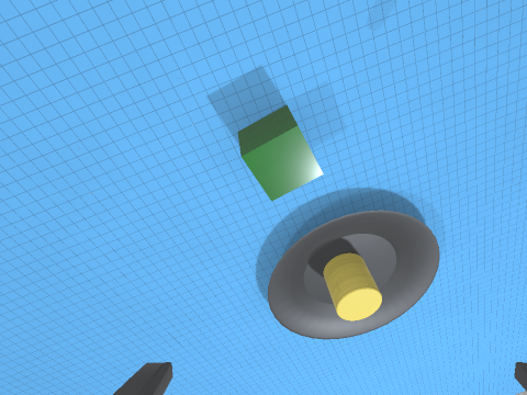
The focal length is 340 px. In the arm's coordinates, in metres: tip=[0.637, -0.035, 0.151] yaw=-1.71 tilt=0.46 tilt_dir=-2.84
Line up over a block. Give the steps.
Block: at (278, 154)
Going straight down, the gripper lands at: (274, 156)
Gap right in the image ≈ 0.003 m
Gap up in the image ≈ 0.001 m
Image right, in the arm's axes = (cos(yaw), sin(yaw)) = (cos(-1.71), sin(-1.71)) = (-0.139, -0.990)
Image up, in the arm's axes = (-sin(yaw), cos(yaw)) = (0.990, -0.139)
Move = gap right · image right + gap up · image up = 0.003 · (-0.139, -0.990) + 0.001 · (0.990, -0.139) = (0.001, -0.003) m
Target = tip + move = (0.637, -0.035) + (0.001, -0.003) = (0.638, -0.038) m
Distance to move = √(0.001² + (-0.003)²) = 0.003 m
Lined up to begin with (within 0.02 m)? 0.003 < 0.02, so yes
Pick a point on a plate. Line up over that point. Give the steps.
Plate: at (387, 256)
Going straight down, the gripper lands at: (274, 156)
Gap right in the image ≈ 0.106 m
Gap up in the image ≈ -0.137 m
Image right, in the arm's axes = (cos(yaw), sin(yaw)) = (cos(-1.71), sin(-1.71)) = (-0.139, -0.990)
Image up, in the arm's axes = (-sin(yaw), cos(yaw)) = (0.990, -0.139)
Move = gap right · image right + gap up · image up = 0.106 · (-0.139, -0.990) + (-0.137) · (0.990, -0.139) = (-0.150, -0.086) m
Target = tip + move = (0.637, -0.035) + (-0.150, -0.086) = (0.487, -0.121) m
Distance to move = √((-0.150)² + (-0.086)²) = 0.173 m
Lined up to begin with (within 0.02 m)? 0.173 ≥ 0.02, so no
